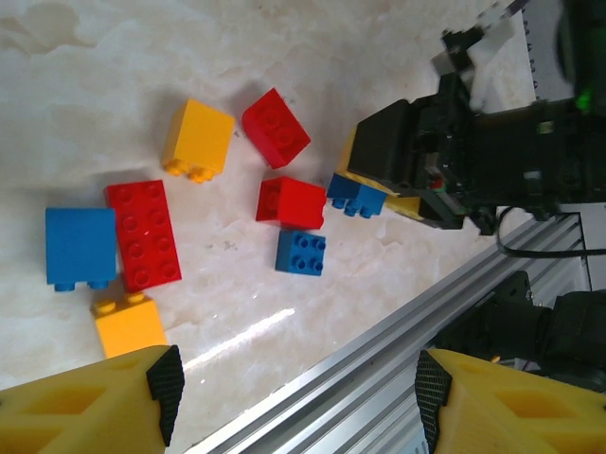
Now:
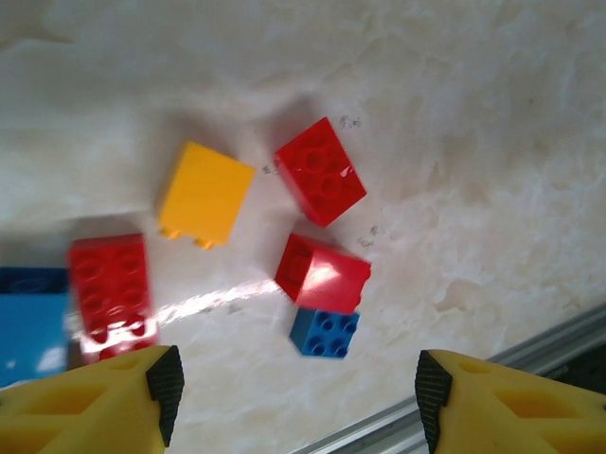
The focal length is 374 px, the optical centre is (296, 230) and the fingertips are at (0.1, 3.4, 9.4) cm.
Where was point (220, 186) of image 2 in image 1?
[212, 129]
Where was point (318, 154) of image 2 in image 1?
[273, 114]
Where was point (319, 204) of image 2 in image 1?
[280, 149]
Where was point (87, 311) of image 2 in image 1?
[125, 232]
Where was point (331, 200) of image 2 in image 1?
[287, 146]
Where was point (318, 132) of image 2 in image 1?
[270, 98]
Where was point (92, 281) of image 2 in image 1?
[126, 206]
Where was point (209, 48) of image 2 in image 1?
[186, 51]
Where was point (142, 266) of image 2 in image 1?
[163, 195]
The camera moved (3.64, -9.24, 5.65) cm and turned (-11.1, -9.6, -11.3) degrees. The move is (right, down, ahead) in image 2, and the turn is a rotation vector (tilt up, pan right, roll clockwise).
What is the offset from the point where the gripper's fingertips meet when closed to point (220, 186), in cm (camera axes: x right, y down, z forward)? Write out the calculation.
Same point in image 1: (212, 129)
Lens distortion: small
Without the rotation = (212, 129) rotated by (11.1, 9.6, 11.3) degrees = (302, 40)
Shift in y = 40 - 186 = -146 px
Pixels from centre = 40 - 230 = -190 px
Depth = (focal length * move down - pixels from centre * move ahead) / shift = (374 * (-9.24) - (-190) * 5.65) / (-146) = (-3455.76 - (-1073.5)) / (-146) = -2382.26 / (-146) = 16.3 cm
Right of the camera = (x - centre x) * depth / focal length = (220 - 296) * 16.3 / 374 = -3.3 cm
Down from the camera = (y - centre y) * depth / focal length = (186 - 230) * 16.3 / 374 = -1.9 cm
From the fingertips = (right, down, depth) - fingertips = (-3.3, -1.9, 16.3) - (0.1, 3.4, 9.4) = (-3.4, -5.3, 6.9) cm
Between the fingers? no
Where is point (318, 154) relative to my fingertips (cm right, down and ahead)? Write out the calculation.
Same point in image 1: (273, 114)
Lens distortion: small
Without the rotation = (273, 114) rotated by (11.1, 9.6, 11.3) degrees = (369, 31)
Shift in y = 31 - 154 = -123 px
Pixels from centre = 31 - 230 = -199 px
Depth = (focal length * move down - pixels from centre * move ahead) / shift = (374 * (-9.24) - (-199) * 5.65) / (-123) = (-3455.76 - (-1124.35)) / (-123) = -2331.41 / (-123) = 19.0 cm
Right of the camera = (x - centre x) * depth / focal length = (318 - 296) * 19.0 / 374 = 1.1 cm
Down from the camera = (y - centre y) * depth / focal length = (154 - 230) * 19.0 / 374 = -3.9 cm
From the fingertips = (right, down, depth) - fingertips = (1.1, -3.9, 19.0) - (0.1, 3.4, 9.4) = (1.0, -7.3, 9.6) cm
Between the fingers? no
